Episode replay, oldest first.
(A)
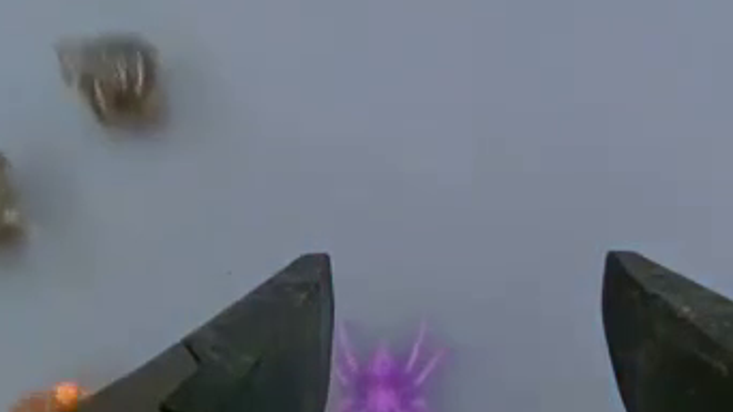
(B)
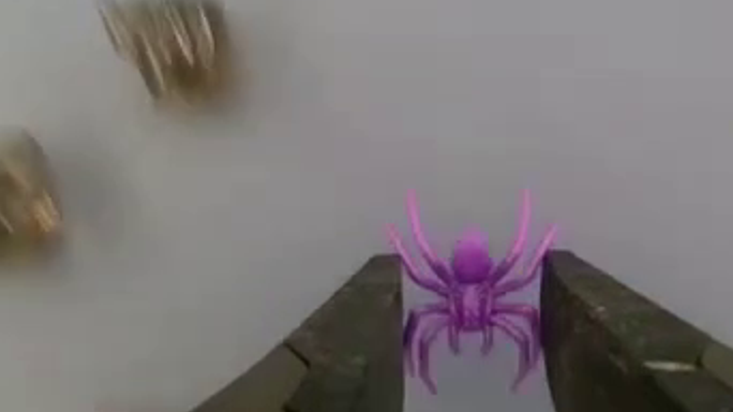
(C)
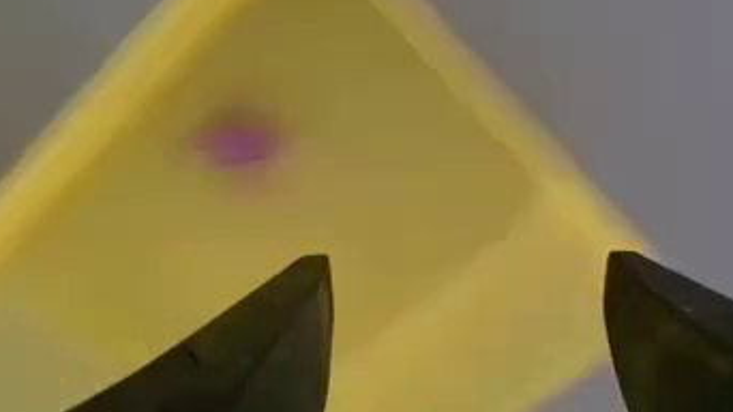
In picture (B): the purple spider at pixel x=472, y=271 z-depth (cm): 9.8
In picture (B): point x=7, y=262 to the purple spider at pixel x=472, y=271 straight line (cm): 8.5
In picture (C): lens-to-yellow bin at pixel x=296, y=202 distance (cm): 22.2
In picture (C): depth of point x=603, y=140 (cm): 21.2
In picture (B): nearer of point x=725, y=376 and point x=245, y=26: point x=725, y=376
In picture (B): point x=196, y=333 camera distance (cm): 12.9
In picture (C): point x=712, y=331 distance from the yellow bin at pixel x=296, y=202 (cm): 15.9
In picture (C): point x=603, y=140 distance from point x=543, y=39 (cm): 3.8
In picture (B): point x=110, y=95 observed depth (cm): 13.4
